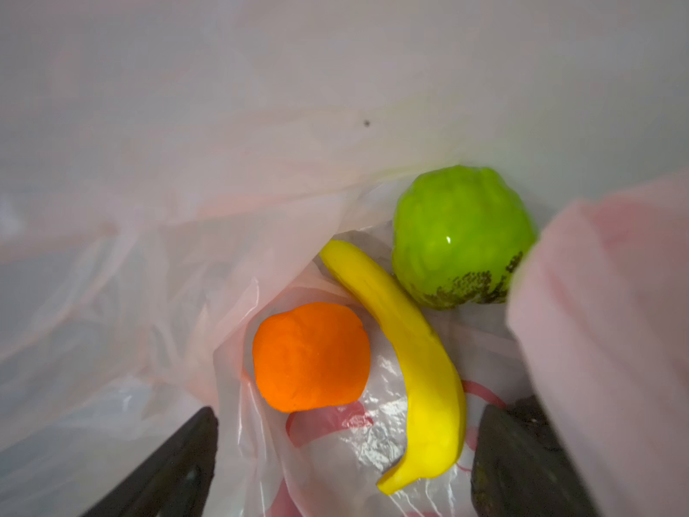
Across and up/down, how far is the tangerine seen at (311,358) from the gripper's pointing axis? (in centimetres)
1.8 cm to the left, 2.7 cm down

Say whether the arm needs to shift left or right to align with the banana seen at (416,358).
right

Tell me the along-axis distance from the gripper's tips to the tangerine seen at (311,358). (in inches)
about 2.1 in

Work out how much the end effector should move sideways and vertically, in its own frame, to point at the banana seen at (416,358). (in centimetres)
4.2 cm to the right, 3.9 cm down

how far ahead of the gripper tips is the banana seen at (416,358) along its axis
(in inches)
about 2.5 in

